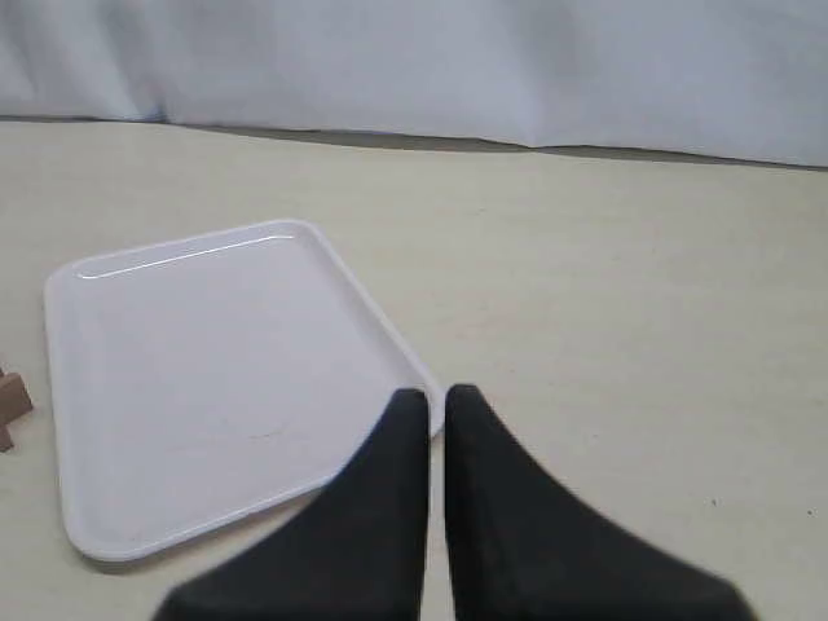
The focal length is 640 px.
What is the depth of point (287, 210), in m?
0.559
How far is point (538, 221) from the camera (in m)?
0.554
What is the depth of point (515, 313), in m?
0.444
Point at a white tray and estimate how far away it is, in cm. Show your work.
Location: (225, 362)
Edge pixels: (56, 430), (374, 305)
Span in pixels = √((374 − 56)² + (430 − 305)²) = 342 px
Physical span ≈ 19.7 cm
Depth = focal length × physical span ÷ span in pixels = 640 × 19.7 ÷ 342 = 36.9 cm
